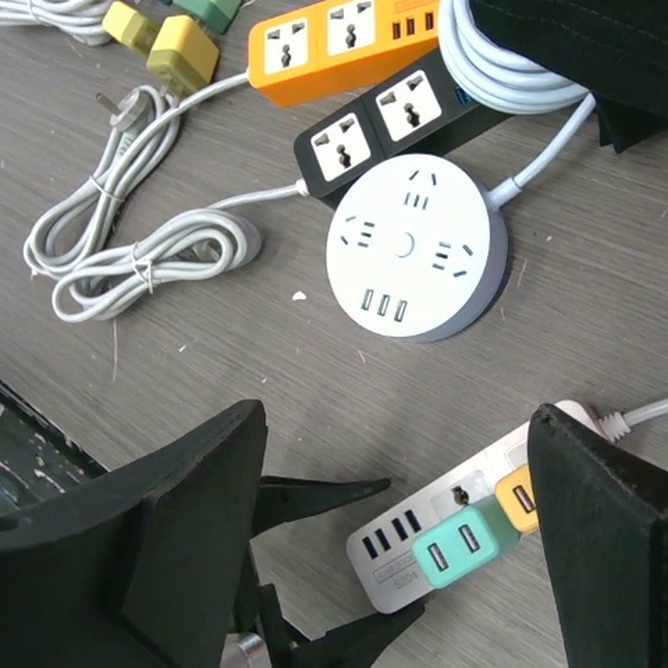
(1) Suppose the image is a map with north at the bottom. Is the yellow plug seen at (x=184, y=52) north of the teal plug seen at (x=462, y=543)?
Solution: no
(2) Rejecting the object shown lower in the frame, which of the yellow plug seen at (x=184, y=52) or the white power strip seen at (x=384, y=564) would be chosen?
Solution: the yellow plug
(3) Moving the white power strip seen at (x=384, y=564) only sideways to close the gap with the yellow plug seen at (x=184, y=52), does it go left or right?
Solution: left
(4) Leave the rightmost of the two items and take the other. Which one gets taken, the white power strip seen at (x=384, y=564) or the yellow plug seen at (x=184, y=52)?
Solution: the yellow plug
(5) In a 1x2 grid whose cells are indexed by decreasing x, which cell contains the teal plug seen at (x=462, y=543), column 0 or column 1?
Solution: column 0
